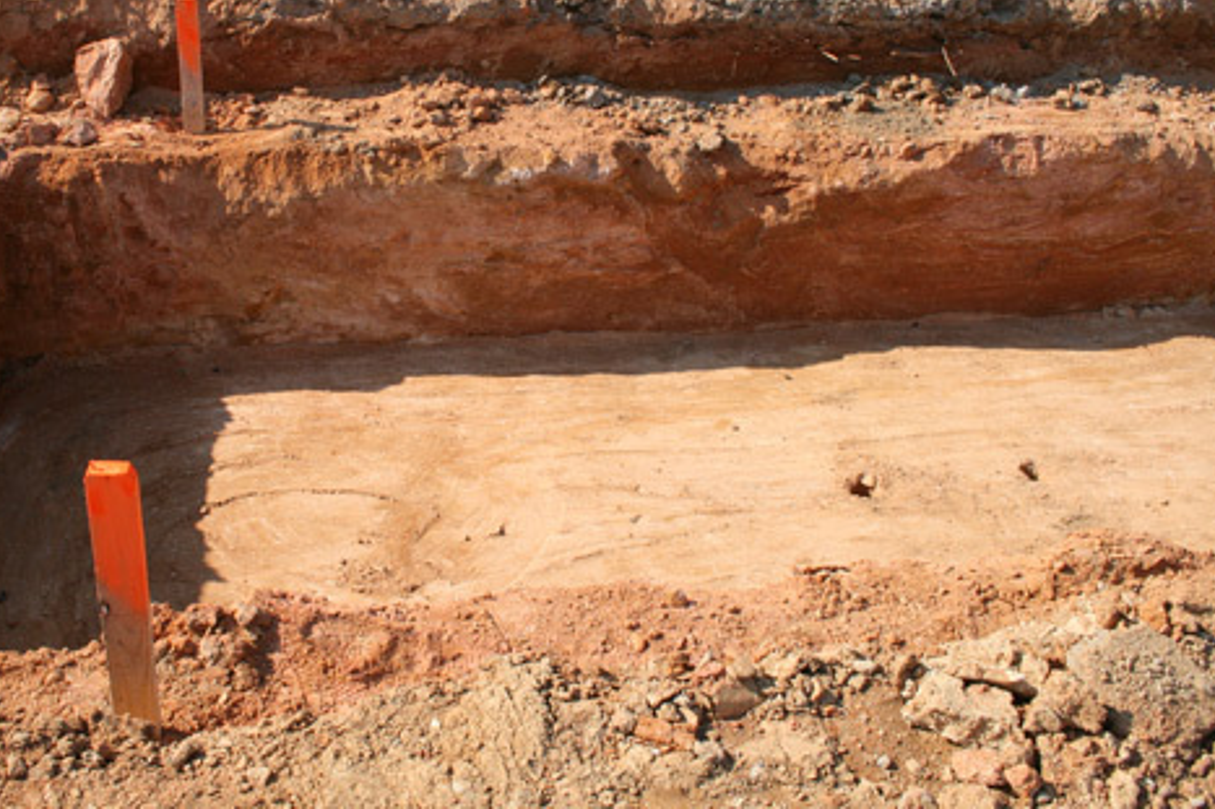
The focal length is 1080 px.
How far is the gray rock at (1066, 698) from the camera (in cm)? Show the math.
Endpoints: (1025, 714), (1108, 714)
Physical span ≈ 28.3 cm
Apparent span = 1108 - 1025 = 83 px
Depth = focal length · physical span / apparent span = 1080 · 28.3 / 83 = 368.2 cm
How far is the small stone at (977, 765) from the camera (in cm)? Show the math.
Endpoints: (949, 762), (1003, 769)
Physical span ≈ 18.0 cm
Apparent span = √((1003 - 949)² + (769 - 762)²) = 54 px
Depth = focal length · physical span / apparent span = 1080 · 18.0 / 54 = 360.0 cm
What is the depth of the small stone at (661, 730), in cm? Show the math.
Endpoints: (633, 726), (696, 741)
Physical span ≈ 21.7 cm
Apparent span = √((696 - 633)² + (741 - 726)²) = 65 px
Depth = focal length · physical span / apparent span = 1080 · 21.7 / 65 = 360.6 cm
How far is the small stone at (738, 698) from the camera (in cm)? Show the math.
Endpoints: (710, 700), (761, 701)
Physical span ≈ 17.8 cm
Apparent span = √((761 - 710)² + (701 - 700)²) = 51 px
Depth = focal length · physical span / apparent span = 1080 · 17.8 / 51 = 376.9 cm
